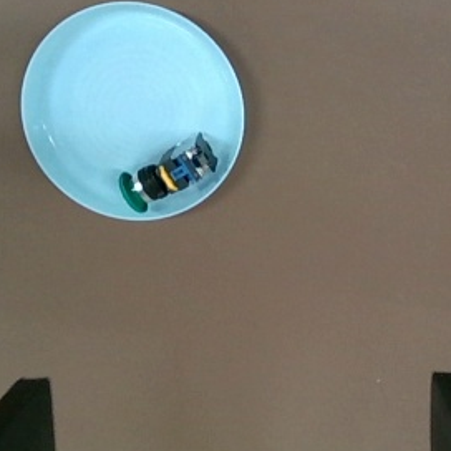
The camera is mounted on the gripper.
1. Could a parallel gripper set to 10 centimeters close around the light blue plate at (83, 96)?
Nope.
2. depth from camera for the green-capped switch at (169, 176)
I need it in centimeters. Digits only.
52.4
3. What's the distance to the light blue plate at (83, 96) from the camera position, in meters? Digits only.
0.543
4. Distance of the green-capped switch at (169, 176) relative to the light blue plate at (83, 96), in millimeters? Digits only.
103
